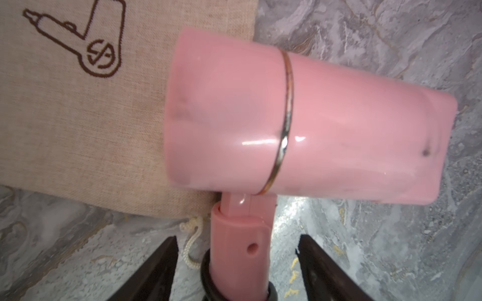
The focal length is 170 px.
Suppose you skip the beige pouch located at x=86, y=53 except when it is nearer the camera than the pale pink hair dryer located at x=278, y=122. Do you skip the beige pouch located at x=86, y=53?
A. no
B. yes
B. yes

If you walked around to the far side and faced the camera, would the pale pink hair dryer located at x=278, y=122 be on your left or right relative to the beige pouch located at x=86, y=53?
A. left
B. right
A. left

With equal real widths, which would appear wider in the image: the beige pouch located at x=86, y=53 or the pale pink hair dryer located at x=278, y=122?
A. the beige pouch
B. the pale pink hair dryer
B. the pale pink hair dryer

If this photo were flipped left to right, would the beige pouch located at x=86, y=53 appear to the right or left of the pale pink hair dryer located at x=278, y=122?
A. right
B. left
A. right

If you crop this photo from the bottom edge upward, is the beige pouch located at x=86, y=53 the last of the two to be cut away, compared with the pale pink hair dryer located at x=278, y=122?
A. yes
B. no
A. yes

